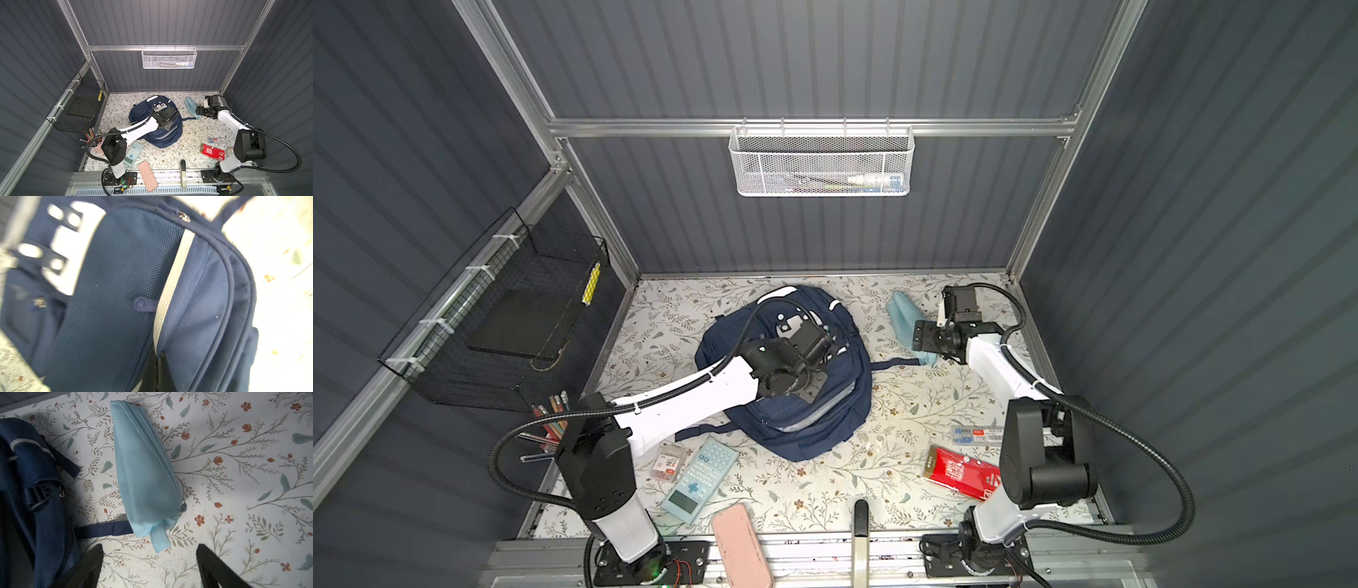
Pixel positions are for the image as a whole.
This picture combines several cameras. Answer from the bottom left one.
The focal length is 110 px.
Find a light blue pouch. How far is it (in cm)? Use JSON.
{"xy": [145, 468], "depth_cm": 15.0}
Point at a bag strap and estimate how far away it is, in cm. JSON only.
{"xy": [101, 529], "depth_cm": 22.1}
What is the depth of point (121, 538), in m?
0.21
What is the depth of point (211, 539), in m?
0.18
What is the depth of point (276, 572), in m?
0.16
